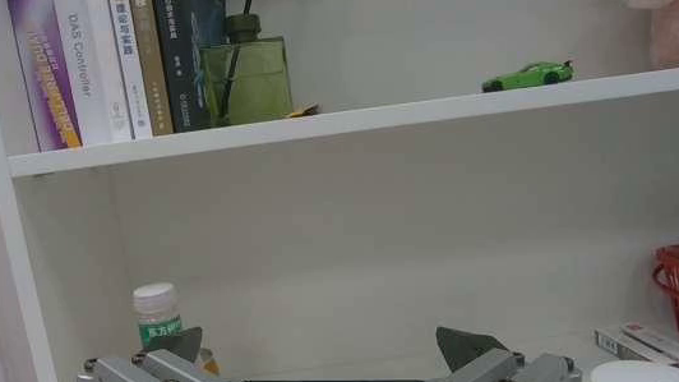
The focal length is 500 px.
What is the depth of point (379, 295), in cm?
70.5
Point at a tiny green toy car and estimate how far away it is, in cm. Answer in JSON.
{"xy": [543, 73], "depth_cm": 47.2}
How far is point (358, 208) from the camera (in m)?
0.68
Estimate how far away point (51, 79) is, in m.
0.48
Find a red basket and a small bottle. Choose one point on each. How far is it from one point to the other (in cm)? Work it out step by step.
Red basket: pixel (677, 275), depth ≈ 62.6 cm
Small bottle: pixel (157, 298), depth ≈ 47.5 cm
Offset in the image plane ≈ 61.2 cm
Depth offset = 62.6 − 47.5 = 15.1 cm
Straight-line distance = √(offset in the image plane² + depth offset²) = √(61.2² + 15.1²) = 63.0 cm
